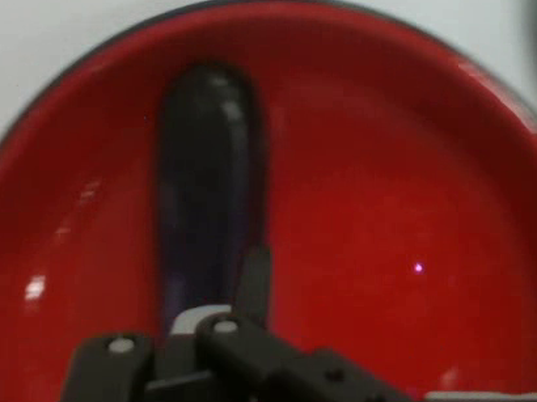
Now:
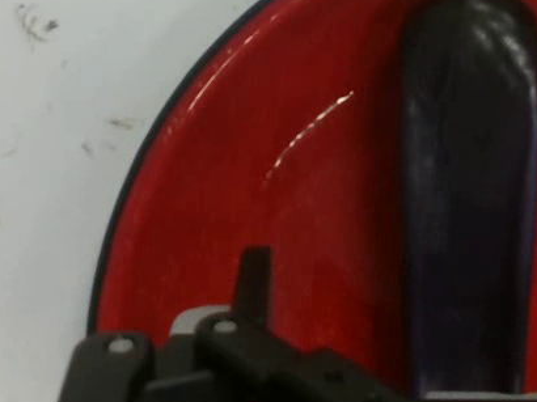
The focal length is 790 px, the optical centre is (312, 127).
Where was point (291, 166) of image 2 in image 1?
[103, 191]
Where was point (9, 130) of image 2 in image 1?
out of view
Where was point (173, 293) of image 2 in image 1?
[9, 290]
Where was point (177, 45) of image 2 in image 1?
[21, 99]
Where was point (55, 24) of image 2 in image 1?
out of view
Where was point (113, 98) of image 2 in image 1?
out of view
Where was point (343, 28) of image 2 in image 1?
[134, 88]
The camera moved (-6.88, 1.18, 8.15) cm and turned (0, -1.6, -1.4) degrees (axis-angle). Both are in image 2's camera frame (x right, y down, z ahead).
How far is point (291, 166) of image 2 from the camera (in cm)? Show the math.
Same point in image 1: (103, 191)
Lens distortion: small
Corrected for the turn = (103, 191) rotated by (0, 1.6, 1.4) degrees = (125, 186)
Parallax in x = 125 − 291 = -166 px
Pixels from centre = 125 − 312 = -187 px
Depth = (focal length × move right − pixels from centre × move ahead) ÷ parallax = (790 × (-6.88) − (-187) × 8.15) ÷ (-166) = (-5435.2 − (-1524.05)) ÷ (-166) = -3911.15 ÷ (-166) = 23.6 cm
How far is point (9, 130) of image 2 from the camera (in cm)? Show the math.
Same point in image 1: out of view, so can't triangulate
Depth by eye ≈ 26.0 cm
